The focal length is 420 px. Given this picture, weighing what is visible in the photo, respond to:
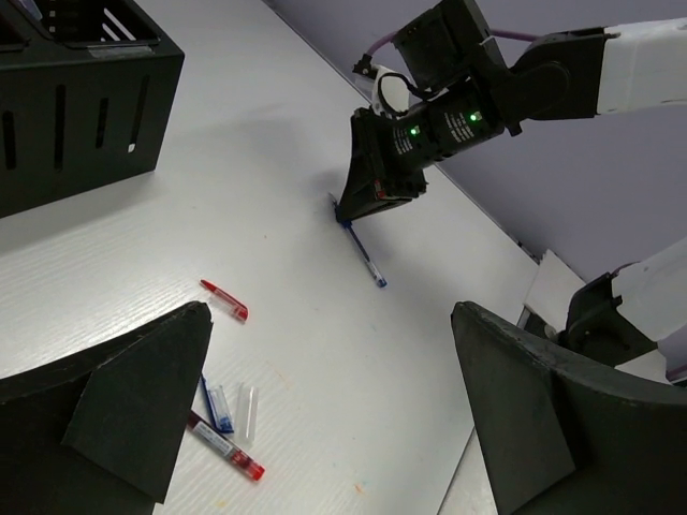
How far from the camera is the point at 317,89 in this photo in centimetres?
65.7

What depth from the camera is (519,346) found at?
98 mm

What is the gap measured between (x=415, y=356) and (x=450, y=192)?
336 millimetres

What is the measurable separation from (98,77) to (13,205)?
0.388 ft

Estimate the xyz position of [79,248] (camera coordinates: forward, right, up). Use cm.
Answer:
(32.5, -20.8, 1.2)

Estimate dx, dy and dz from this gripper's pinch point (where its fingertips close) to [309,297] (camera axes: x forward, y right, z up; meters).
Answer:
(0.262, -0.030, -0.017)

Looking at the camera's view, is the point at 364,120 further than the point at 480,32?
Yes

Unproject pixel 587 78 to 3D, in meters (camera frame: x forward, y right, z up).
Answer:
(0.307, 0.178, 0.136)

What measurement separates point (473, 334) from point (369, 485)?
25.6cm

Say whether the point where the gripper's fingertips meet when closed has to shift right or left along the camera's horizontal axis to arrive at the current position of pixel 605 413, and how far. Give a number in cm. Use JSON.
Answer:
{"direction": "right", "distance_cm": 4.5}

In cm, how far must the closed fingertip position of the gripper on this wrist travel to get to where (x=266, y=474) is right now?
20.8

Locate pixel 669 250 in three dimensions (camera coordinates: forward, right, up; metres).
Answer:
(0.389, 0.302, 0.012)

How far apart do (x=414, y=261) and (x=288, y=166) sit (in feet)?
0.640

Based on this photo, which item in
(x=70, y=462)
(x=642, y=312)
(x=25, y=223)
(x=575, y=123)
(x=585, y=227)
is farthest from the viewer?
(x=585, y=227)

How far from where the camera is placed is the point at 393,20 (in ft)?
2.313

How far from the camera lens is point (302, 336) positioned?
38.2 centimetres

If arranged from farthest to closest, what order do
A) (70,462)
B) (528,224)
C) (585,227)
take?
(528,224) → (585,227) → (70,462)

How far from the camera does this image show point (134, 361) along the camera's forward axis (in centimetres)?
9.9

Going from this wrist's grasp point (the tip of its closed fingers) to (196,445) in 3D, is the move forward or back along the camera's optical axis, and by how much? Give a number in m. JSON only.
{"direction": "forward", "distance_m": 0.139}

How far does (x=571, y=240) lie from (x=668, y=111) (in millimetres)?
228

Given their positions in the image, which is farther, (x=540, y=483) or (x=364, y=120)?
(x=364, y=120)

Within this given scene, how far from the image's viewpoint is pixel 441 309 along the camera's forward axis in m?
0.501

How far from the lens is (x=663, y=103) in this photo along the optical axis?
30.4cm

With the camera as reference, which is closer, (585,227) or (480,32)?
(480,32)

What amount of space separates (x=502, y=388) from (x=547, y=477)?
0.026 m

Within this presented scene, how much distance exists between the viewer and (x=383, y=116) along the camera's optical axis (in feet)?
1.401

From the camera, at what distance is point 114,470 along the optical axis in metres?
0.091
